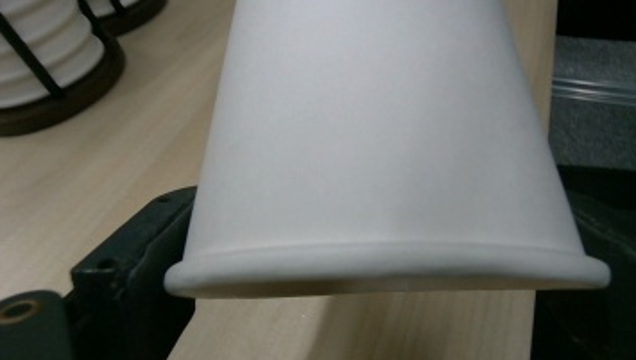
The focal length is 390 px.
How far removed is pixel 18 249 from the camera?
0.19 meters

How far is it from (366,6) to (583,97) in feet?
4.11

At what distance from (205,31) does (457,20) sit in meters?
0.27

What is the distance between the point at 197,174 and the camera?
0.20 metres

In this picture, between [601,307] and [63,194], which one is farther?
[63,194]

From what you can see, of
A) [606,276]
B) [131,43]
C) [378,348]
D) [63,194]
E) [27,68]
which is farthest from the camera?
[131,43]

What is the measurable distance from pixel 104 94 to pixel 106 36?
47mm

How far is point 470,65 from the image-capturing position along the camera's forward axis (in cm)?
6.4

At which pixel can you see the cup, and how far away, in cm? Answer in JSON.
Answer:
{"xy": [384, 140], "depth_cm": 5.7}

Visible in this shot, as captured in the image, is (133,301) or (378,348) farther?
(378,348)

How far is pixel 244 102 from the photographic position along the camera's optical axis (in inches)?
2.70

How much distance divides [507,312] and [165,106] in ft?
0.70

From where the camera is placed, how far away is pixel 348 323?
141 millimetres

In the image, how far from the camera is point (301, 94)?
62 mm

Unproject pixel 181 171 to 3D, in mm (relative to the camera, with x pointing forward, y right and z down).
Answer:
(204, -70, -5)

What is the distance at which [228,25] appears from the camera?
0.29 metres

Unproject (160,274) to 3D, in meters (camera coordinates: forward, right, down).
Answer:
(0.073, -0.029, 0.018)

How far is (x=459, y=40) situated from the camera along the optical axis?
0.07 metres
